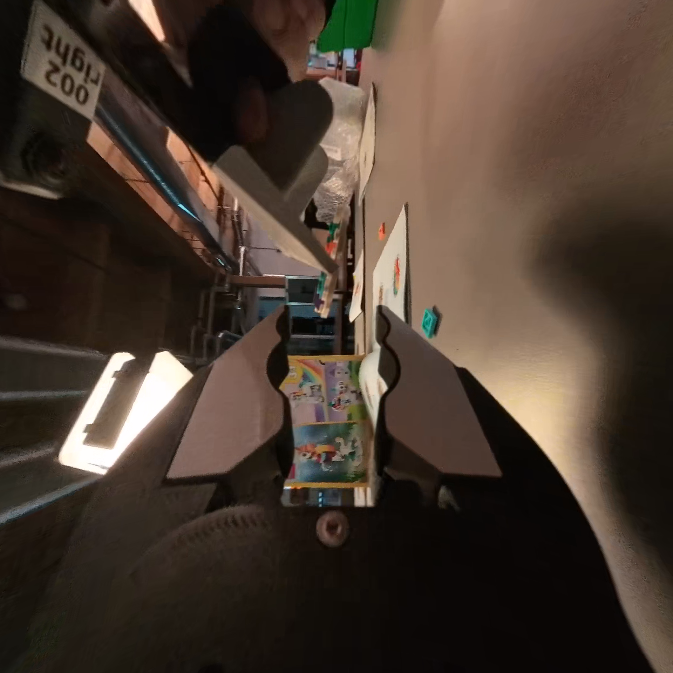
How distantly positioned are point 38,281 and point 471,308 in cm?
376.3

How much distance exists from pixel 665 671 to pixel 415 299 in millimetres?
201

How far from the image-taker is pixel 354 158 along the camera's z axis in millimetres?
617

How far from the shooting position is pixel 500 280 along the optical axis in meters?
0.122

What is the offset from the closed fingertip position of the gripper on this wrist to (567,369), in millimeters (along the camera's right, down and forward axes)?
(71, 25, -64)

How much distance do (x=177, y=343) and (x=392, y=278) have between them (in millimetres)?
4970

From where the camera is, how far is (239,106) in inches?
4.37

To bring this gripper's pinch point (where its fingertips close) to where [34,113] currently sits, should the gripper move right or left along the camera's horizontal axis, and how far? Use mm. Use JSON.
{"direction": "left", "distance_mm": 139}

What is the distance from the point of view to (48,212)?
8.731 ft

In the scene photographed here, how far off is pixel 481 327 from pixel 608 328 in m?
0.061

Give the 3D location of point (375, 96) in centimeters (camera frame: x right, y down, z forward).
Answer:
(6.4, -39.1, 45.9)

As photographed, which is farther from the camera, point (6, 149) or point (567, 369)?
point (6, 149)

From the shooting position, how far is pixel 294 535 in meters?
0.049

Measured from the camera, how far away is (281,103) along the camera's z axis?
0.120 meters

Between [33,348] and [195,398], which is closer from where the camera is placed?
[195,398]

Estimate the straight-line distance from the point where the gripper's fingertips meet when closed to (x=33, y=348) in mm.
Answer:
2799

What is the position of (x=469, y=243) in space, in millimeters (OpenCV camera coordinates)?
(71, -49, 150)

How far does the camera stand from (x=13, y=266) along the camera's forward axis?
2.378 m

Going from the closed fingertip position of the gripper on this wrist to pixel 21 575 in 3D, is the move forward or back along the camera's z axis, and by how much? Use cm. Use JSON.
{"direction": "forward", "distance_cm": 212.3}

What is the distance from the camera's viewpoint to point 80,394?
237.3cm

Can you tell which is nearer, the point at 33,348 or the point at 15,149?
the point at 15,149

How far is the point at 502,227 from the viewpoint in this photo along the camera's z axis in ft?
0.401

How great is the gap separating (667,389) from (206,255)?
18.136 feet

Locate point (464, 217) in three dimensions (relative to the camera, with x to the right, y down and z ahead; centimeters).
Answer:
(7.1, -6.5, 15.5)

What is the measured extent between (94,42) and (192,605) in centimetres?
17.9

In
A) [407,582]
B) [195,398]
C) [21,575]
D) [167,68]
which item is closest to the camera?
[407,582]

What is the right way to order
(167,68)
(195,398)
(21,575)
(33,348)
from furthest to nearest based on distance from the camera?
(21,575) > (33,348) > (167,68) > (195,398)
